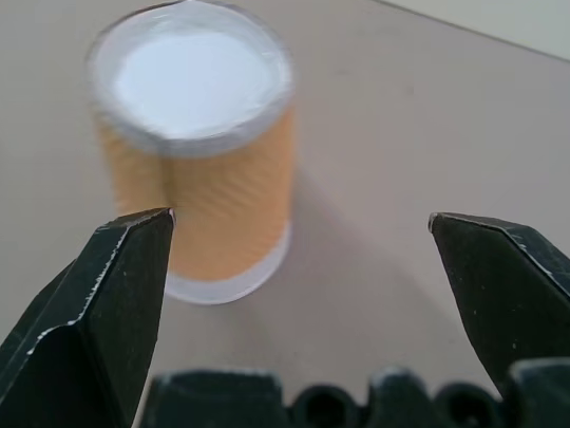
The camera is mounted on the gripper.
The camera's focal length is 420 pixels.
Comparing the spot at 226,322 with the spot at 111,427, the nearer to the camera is the spot at 111,427.
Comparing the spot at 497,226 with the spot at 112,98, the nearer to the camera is the spot at 497,226.
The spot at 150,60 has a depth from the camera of 11.8 cm.
